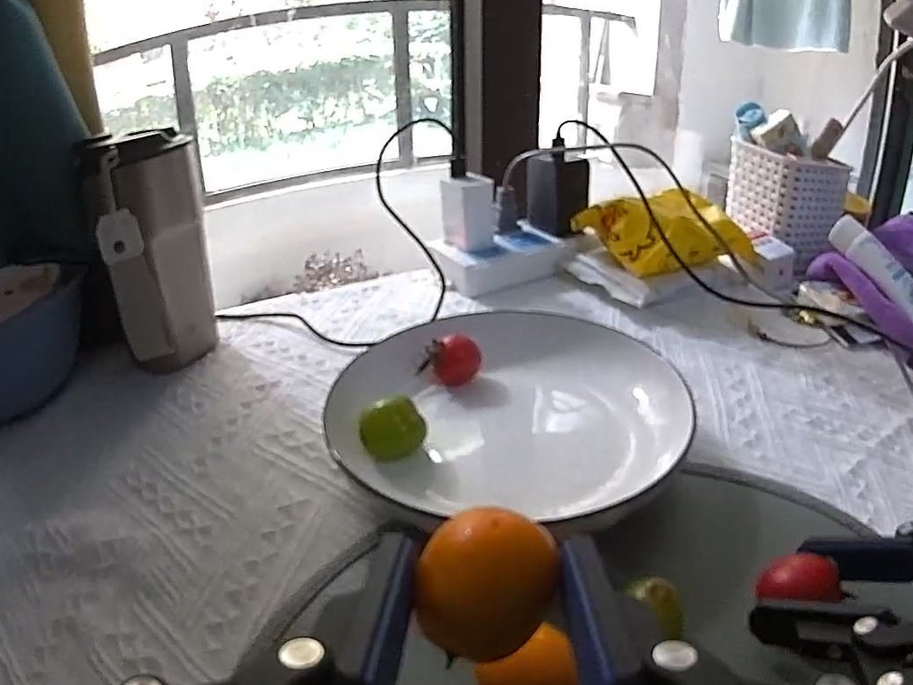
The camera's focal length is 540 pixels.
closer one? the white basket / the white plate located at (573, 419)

white plate

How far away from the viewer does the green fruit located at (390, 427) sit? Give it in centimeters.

24.2

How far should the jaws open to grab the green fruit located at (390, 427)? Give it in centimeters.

3.0

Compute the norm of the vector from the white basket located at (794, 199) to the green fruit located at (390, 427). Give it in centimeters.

41.0

